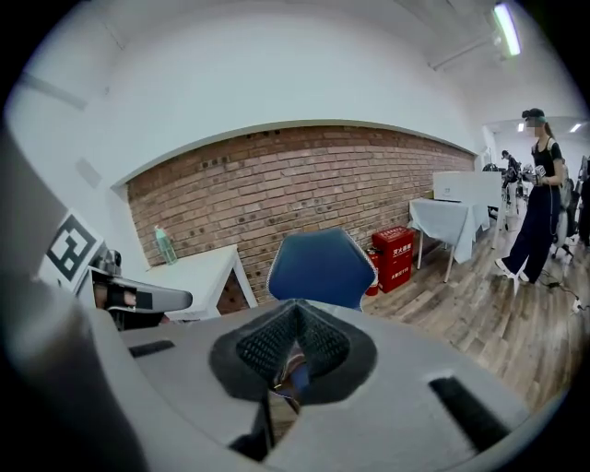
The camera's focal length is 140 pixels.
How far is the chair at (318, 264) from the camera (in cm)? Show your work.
Actual span ≈ 43.4 cm
Edge pixels: (274, 260), (376, 271)
Span in the image = √((376 - 274)² + (271 - 260)²) = 103 px
Distance = focal length × actual span / span in the image = 140 × 43.4 / 103 = 59.0 cm
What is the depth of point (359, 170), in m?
0.983
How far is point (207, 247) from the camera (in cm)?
87.2
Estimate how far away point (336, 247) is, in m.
0.572
